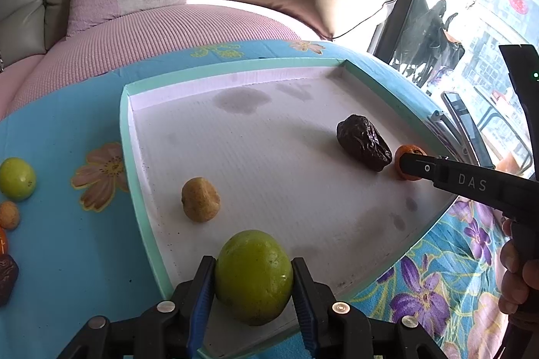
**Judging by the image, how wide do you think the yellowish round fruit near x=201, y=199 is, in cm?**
2.3 centimetres

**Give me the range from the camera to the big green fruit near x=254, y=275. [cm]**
9.7 centimetres

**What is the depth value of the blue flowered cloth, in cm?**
11.6 centimetres

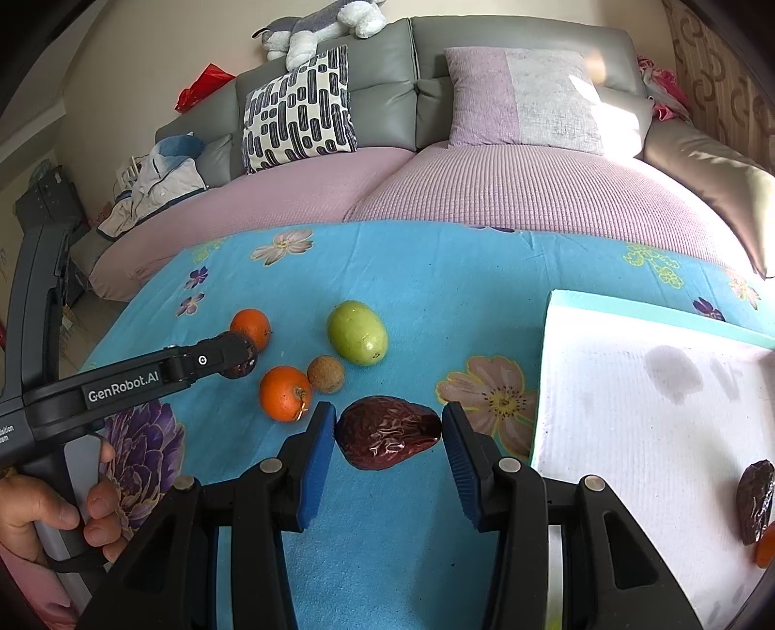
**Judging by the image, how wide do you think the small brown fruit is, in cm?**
2.5 centimetres

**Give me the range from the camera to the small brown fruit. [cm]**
18.8 centimetres

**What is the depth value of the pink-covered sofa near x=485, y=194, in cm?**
36.5 centimetres

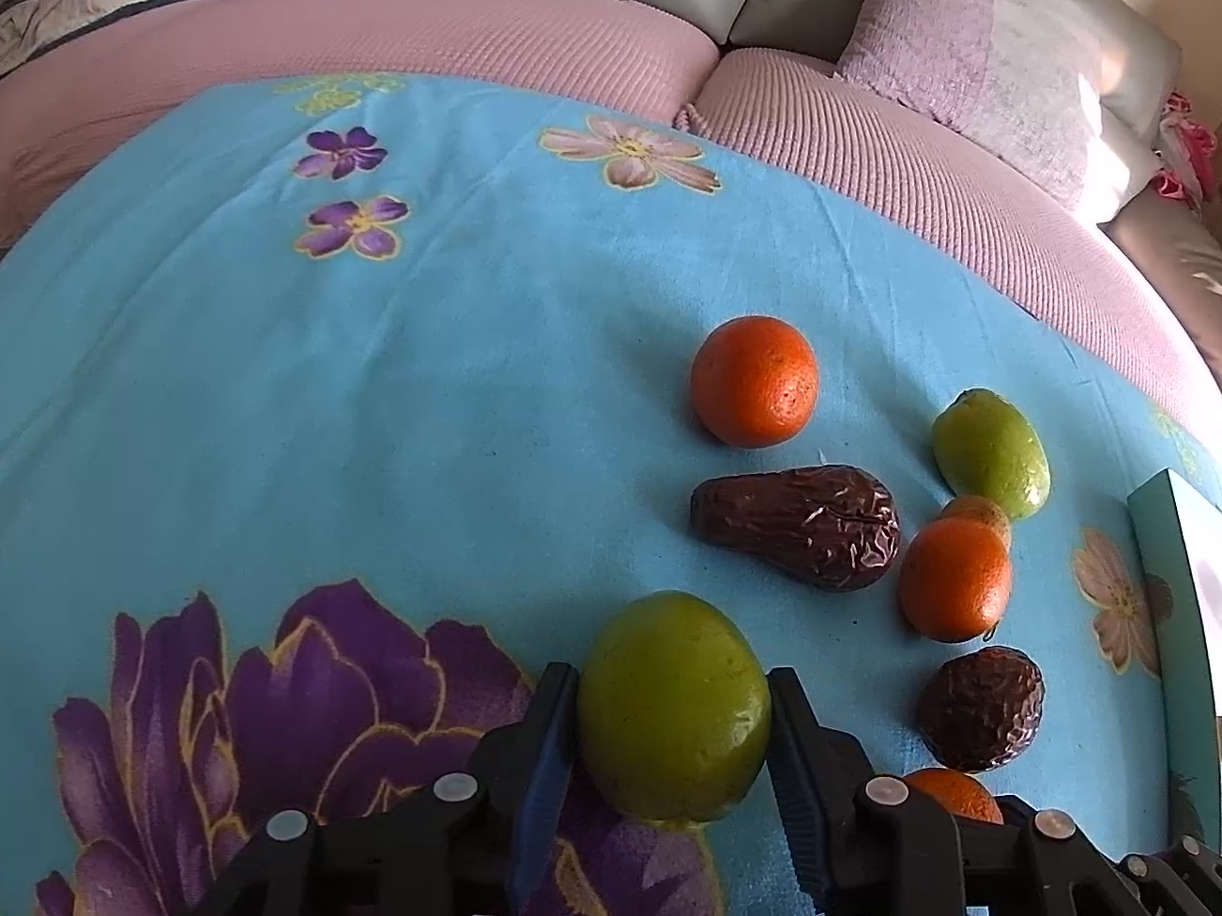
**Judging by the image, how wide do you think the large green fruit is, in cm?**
3.6 centimetres

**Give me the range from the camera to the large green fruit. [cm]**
9.7 centimetres

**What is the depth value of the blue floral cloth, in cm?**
13.3 centimetres

